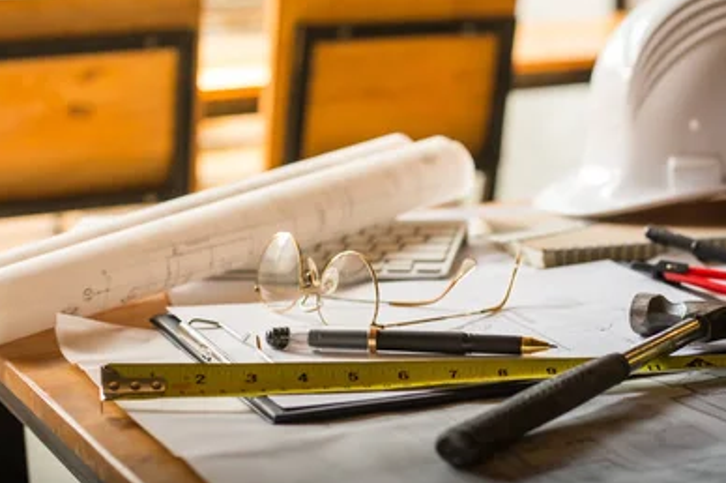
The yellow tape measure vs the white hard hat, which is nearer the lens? The yellow tape measure.
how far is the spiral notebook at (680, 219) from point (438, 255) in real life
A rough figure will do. 0.2m.
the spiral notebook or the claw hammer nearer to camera The claw hammer.
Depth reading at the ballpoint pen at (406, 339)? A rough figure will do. 1.2m.
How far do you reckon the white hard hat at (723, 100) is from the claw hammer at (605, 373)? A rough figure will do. 0.4m.
